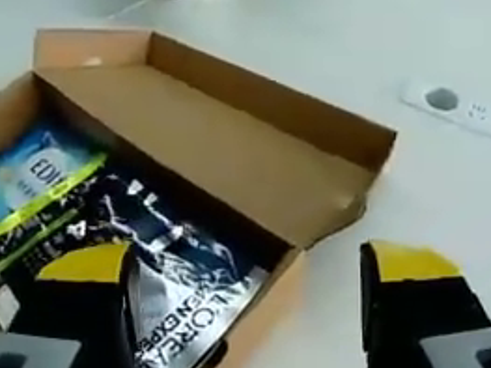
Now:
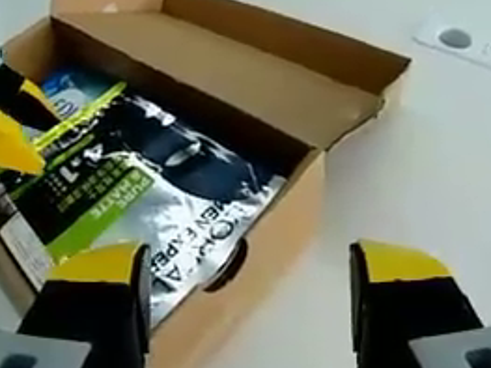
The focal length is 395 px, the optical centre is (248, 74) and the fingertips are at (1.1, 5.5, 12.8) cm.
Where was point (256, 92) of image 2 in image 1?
[241, 167]
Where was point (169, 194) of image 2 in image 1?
[152, 279]
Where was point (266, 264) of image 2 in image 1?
[247, 350]
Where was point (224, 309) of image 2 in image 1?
out of view
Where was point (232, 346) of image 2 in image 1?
out of view
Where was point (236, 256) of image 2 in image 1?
[217, 351]
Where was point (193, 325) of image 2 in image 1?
out of view
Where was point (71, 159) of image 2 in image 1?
[55, 235]
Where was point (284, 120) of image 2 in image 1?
[267, 209]
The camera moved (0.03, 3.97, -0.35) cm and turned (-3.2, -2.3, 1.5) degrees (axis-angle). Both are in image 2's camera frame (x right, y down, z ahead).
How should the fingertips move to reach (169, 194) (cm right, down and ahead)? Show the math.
In image 1: (152, 279)
Lens distortion: too large to triangulate
Estimated depth: about 20.7 cm
Right of the camera: about -4.4 cm
Down from the camera: about 6.6 cm
From the fingertips = (right, down, depth) - fingertips = (-4.4, 6.6, 20.7) - (1.1, 5.5, 12.8) = (-5.5, 1.1, 7.9) cm
Between the fingers? no
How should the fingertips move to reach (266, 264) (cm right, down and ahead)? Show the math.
In image 1: (247, 350)
Lens distortion: too large to triangulate
Estimated depth: about 18.6 cm
Right of the camera: about 0.9 cm
Down from the camera: about 9.8 cm
From the fingertips = (right, down, depth) - fingertips = (0.9, 9.8, 18.6) - (1.1, 5.5, 12.8) = (-0.2, 4.3, 5.8) cm
Between the fingers? no
